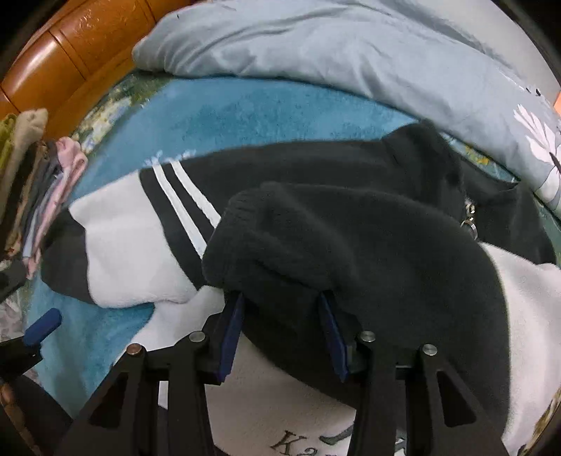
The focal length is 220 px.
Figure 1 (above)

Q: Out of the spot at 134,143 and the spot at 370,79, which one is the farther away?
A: the spot at 134,143
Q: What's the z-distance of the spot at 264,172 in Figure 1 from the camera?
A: approximately 196 millimetres
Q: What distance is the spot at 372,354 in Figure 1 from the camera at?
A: approximately 62 millimetres
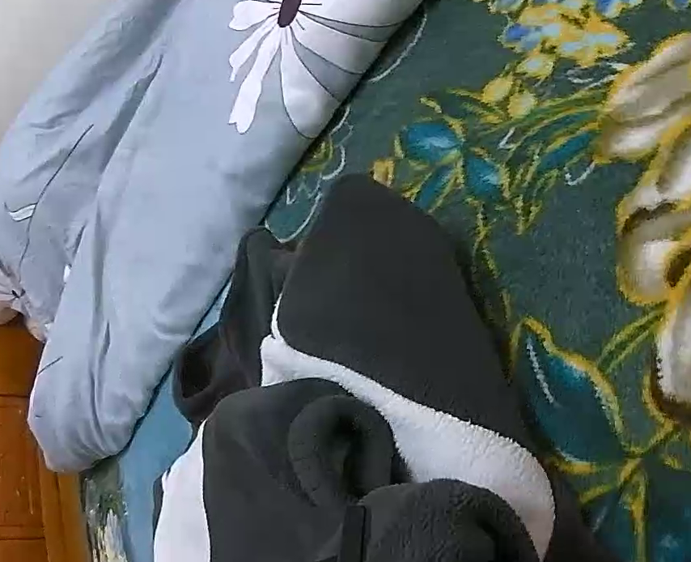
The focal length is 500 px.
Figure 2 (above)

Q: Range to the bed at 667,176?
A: approximately 134 millimetres
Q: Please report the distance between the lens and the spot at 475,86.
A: approximately 211 millimetres
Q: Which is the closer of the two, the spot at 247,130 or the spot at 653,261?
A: the spot at 653,261
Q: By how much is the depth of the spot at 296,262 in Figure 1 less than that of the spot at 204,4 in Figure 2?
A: 376 millimetres
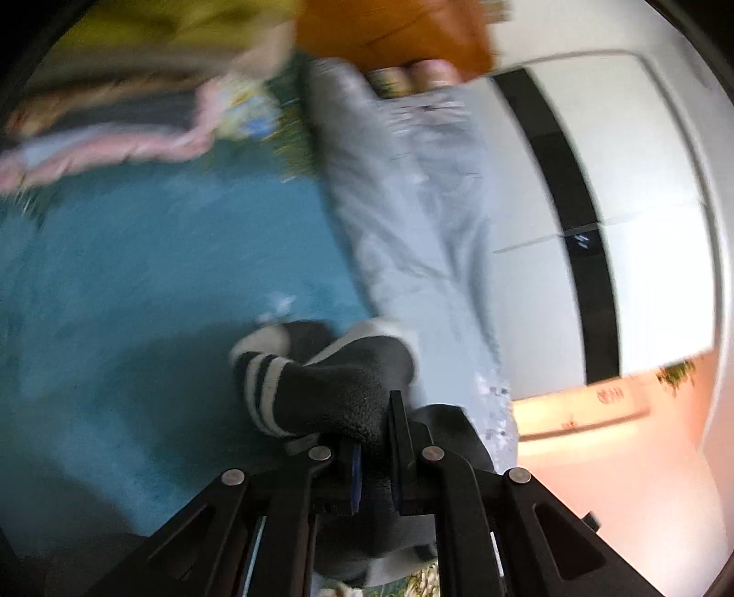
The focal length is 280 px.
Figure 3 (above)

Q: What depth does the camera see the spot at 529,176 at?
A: approximately 1261 millimetres
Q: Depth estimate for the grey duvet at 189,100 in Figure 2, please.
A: approximately 452 millimetres
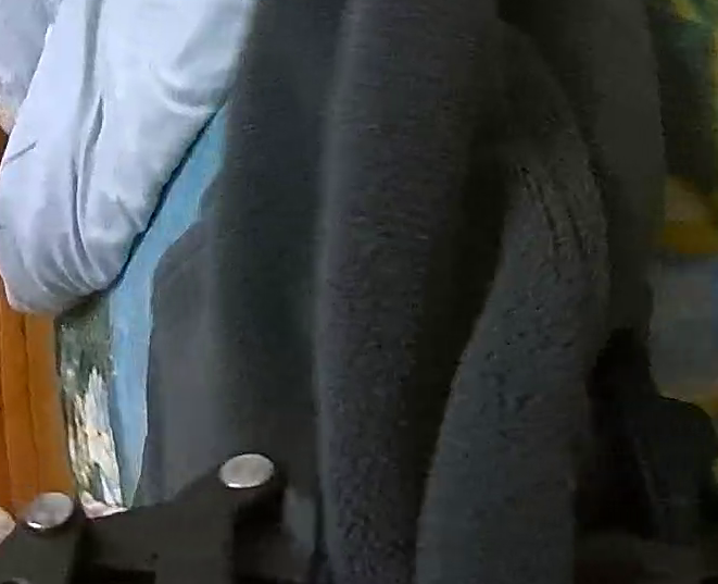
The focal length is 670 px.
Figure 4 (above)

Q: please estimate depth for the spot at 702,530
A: approximately 75 millimetres
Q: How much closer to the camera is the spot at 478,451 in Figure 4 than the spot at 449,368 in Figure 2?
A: 74 millimetres
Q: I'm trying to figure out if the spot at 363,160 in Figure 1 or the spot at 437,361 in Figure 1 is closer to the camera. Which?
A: the spot at 437,361 in Figure 1
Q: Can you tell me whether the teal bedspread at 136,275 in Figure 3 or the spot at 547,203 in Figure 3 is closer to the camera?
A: the teal bedspread at 136,275 in Figure 3
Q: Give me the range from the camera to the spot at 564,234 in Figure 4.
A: approximately 92 millimetres
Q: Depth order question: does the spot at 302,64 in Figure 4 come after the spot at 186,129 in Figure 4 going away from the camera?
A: no
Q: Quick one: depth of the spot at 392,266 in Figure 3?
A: approximately 551 millimetres
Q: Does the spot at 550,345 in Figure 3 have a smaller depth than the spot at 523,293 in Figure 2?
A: no
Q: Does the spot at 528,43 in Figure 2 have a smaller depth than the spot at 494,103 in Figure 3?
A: yes
